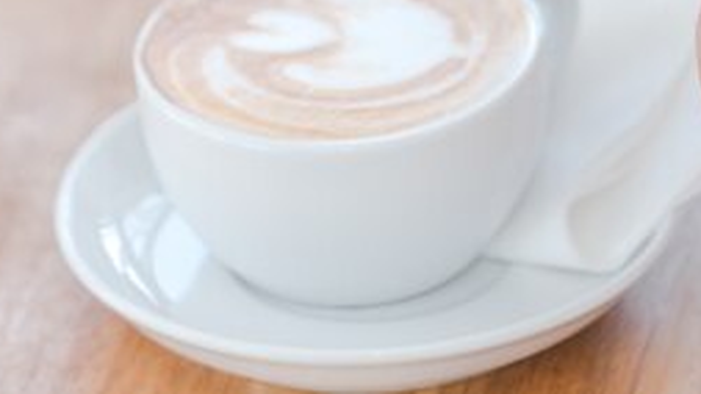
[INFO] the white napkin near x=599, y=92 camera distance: 107.2 centimeters
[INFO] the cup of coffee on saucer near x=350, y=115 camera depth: 98.3 centimeters
